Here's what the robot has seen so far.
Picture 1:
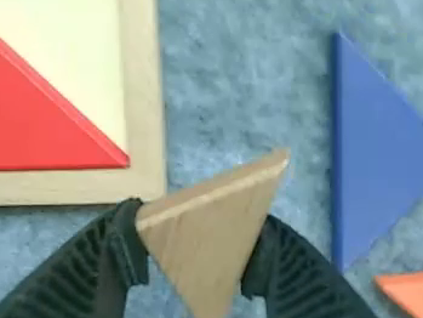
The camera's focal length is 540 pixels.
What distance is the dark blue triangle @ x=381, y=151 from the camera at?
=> 6.1 inches
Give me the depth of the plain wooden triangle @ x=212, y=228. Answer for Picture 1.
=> 4.4 inches
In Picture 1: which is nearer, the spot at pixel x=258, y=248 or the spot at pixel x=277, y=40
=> the spot at pixel x=258, y=248
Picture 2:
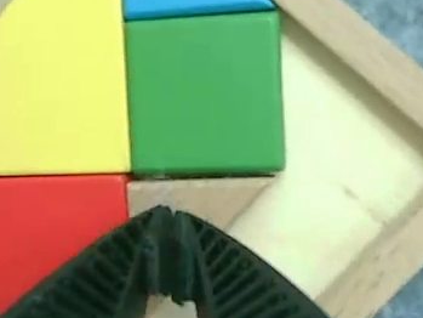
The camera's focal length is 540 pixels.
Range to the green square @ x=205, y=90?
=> 4.9 inches
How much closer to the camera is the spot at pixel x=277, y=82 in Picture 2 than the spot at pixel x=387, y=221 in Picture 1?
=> 1.4 inches
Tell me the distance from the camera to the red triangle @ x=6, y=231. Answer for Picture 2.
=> 5.4 inches
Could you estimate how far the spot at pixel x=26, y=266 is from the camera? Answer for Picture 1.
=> 6.7 inches
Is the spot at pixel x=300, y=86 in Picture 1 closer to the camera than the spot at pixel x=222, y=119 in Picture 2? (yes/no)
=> no
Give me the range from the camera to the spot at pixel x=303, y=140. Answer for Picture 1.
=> 6.4 inches
